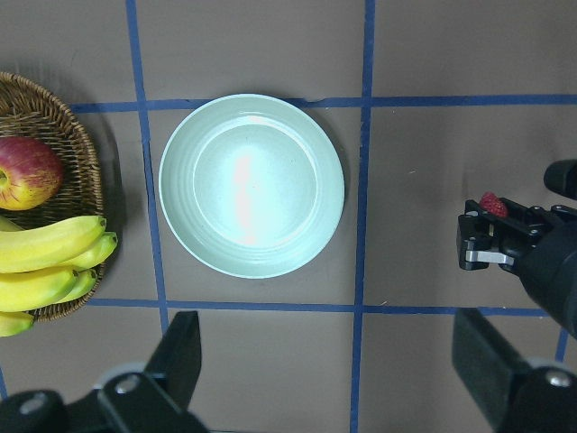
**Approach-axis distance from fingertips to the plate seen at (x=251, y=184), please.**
I'd say 309 millimetres.

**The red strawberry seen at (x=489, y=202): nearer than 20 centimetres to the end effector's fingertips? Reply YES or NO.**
NO

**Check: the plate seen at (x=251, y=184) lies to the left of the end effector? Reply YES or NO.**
YES

